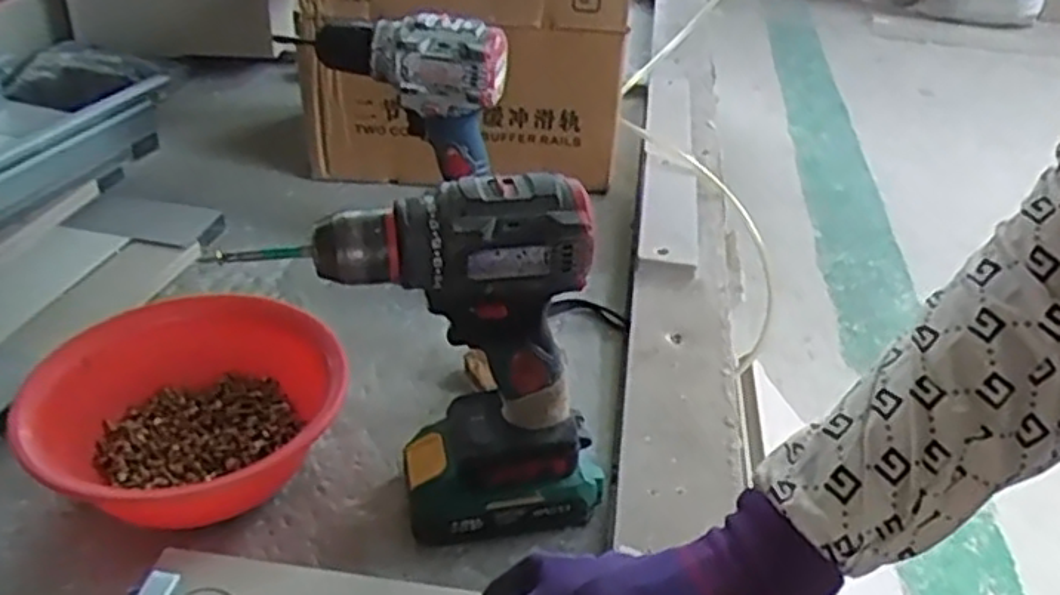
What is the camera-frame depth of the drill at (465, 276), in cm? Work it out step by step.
Opposite edges: (200, 260), (592, 260)
Real size across the line of sight ≈ 22.3 cm
Apparent size = 592 − 200 = 392 px
Focal length ≈ 860 px
Depth = focal length × real size ÷ apparent size = 860 × 22.3 ÷ 392 = 48.9 cm
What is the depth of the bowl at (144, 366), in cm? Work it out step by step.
Opposite edges: (10, 406), (339, 406)
Real size across the line of sight ≈ 21.4 cm
Apparent size = 339 − 10 = 329 px
Depth = focal length × real size ÷ apparent size = 860 × 21.4 ÷ 329 = 55.9 cm
